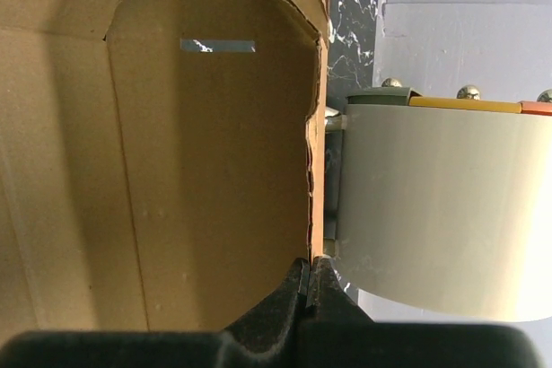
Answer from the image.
**Turning the photo 90 degrees so its right edge becomes the bottom, would the white cylinder @ (468,181) be below or above the gripper?**
below

**If I tell the robot to shift its gripper rightward in the camera frame, will that help it reach the white cylinder @ (468,181)?**
yes

